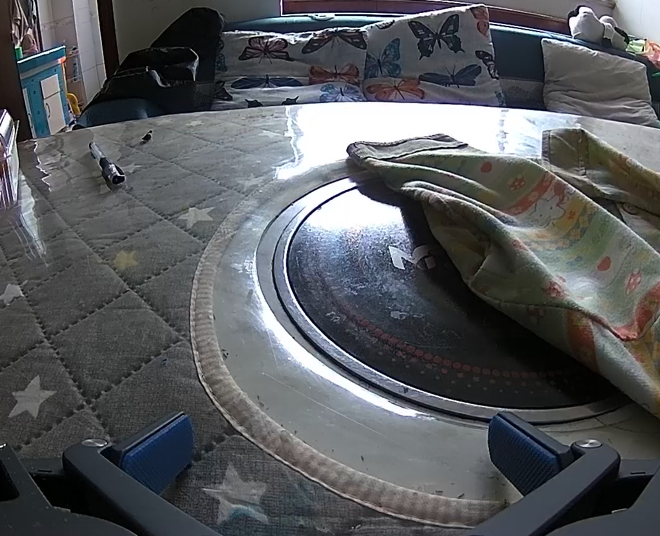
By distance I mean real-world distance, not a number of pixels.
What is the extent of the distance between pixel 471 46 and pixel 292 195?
1707mm

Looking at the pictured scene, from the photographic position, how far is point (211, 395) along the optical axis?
171 millimetres

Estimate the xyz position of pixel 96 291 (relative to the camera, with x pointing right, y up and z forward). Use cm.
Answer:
(-12.8, -1.1, 22.9)

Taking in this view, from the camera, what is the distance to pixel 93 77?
327.3cm

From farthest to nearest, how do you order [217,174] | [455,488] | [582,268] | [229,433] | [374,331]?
[217,174]
[582,268]
[374,331]
[229,433]
[455,488]

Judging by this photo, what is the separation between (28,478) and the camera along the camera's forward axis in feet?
0.23

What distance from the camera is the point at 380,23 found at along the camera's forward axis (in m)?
1.65

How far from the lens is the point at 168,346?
19.4 centimetres

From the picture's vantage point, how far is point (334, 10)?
6.444 ft

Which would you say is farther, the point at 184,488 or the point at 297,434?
the point at 297,434

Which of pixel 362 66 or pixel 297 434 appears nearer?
pixel 297 434

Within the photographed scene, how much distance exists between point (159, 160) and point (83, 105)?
3632mm

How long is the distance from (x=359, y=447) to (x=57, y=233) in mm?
264

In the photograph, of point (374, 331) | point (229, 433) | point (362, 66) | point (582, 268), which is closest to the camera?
point (229, 433)

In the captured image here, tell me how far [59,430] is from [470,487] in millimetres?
156

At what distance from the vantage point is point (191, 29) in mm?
1581

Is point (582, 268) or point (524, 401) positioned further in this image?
point (582, 268)

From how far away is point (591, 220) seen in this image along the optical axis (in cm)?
24.2

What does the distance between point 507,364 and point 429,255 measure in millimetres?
90

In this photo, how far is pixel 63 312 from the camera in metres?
0.21

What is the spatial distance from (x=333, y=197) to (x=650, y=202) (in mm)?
244

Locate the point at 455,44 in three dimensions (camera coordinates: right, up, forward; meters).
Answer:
(0.501, 0.919, 1.662)

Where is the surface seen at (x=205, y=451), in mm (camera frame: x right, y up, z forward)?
(-44, -64, 148)
